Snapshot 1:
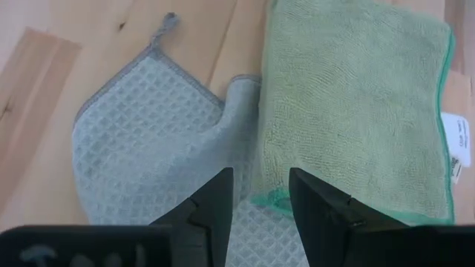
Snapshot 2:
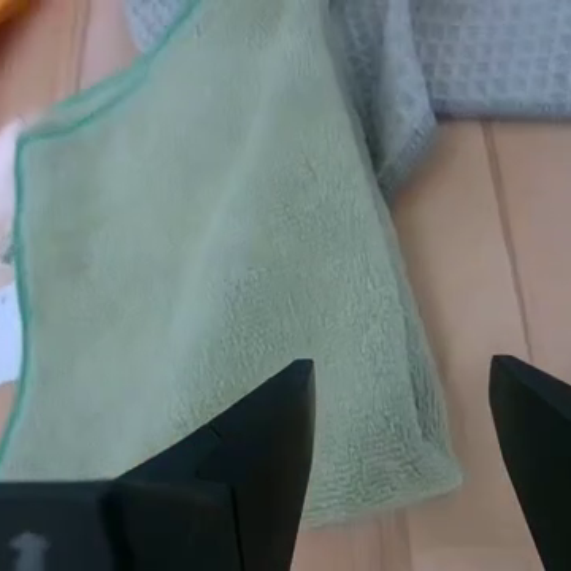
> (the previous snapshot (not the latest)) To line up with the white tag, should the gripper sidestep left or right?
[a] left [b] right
[b]
